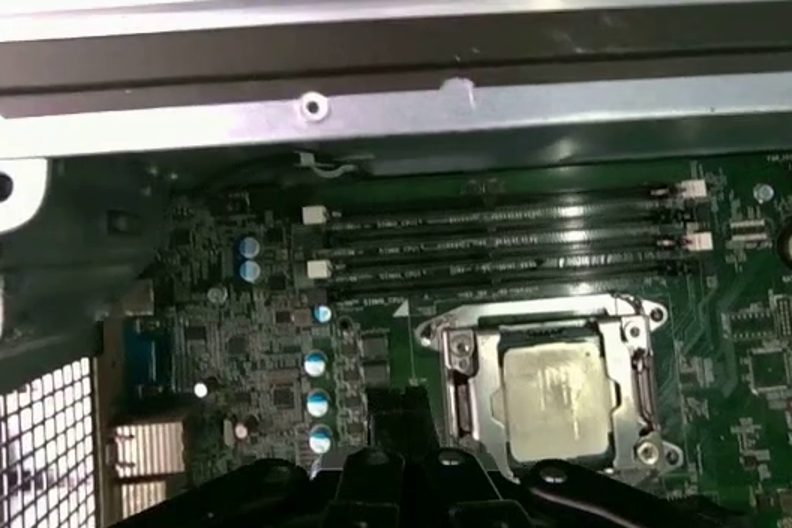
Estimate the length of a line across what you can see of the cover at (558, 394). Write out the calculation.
Actual size ~ 8.4 cm
Endpoints: (442, 404), (655, 386)
Size in the image = sqrt((655 - 442)**2 + (404 - 386)**2) = 214 px
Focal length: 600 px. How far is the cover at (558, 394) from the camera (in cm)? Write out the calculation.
Distance = focal length * actual size / size in the image = 600 * 8.4 / 214 = 23.6 cm
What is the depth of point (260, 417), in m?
0.231
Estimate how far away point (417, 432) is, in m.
0.131
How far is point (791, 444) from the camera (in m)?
0.238
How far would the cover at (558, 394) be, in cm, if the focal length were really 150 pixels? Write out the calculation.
Distance = focal length * actual size / size in the image = 150 * 8.4 / 214 = 5.9 cm
